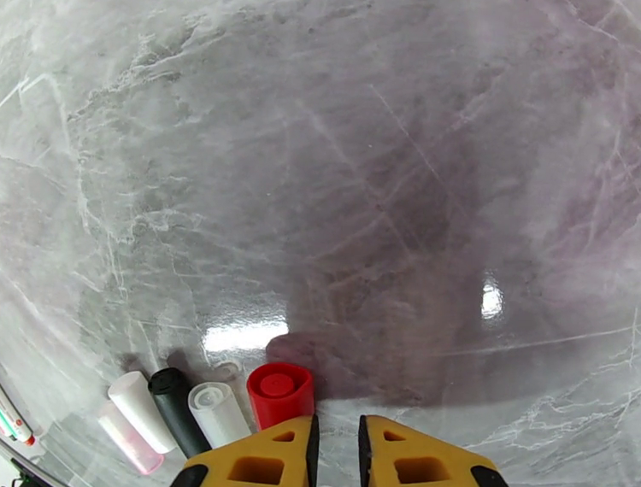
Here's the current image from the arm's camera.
- depth to the point at (416, 225): 8 centimeters
- depth at the point at (310, 340): 9 centimeters
- shallower of the point at (183, 6) and the point at (353, 390): the point at (183, 6)
- more distant of the point at (127, 473) / the point at (505, 214): the point at (127, 473)
- the point at (395, 50) camera range: 7 centimeters
- Euclidean distance the point at (395, 50) to the point at (127, 473): 24 centimeters
